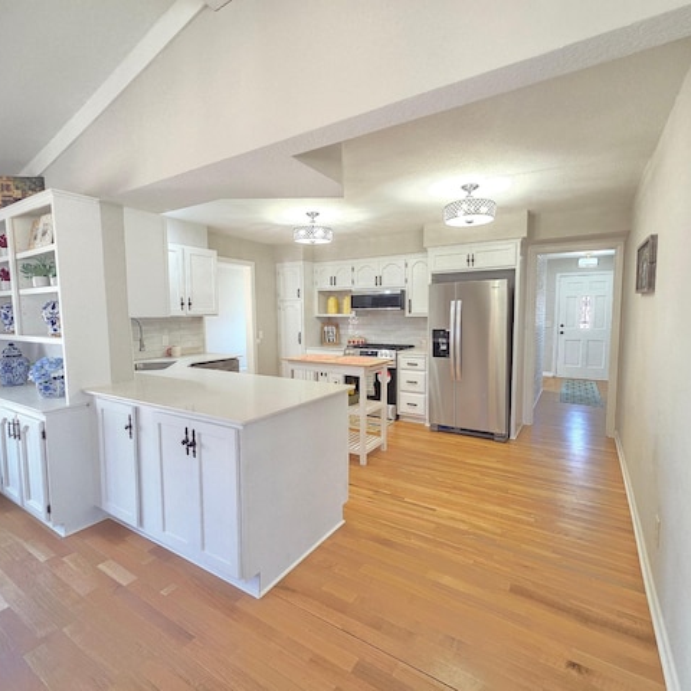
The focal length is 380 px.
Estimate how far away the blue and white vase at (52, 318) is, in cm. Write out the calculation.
Endpoints: (49, 300), (54, 336)
Physical size ≈ 23.6 cm
Apparent size = √((54 - 49)² + (336 - 300)²) = 36 px
Distance from the camera = focal length × physical size / apparent size = 380 × 23.6 / 36 = 249.1 cm
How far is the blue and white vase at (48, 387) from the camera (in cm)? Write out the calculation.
Endpoints: (35, 387), (64, 387)
Physical size ≈ 19.2 cm
Apparent size = 64 - 35 = 29 px
Distance from the camera = focal length × physical size / apparent size = 380 × 19.2 / 29 = 251.6 cm
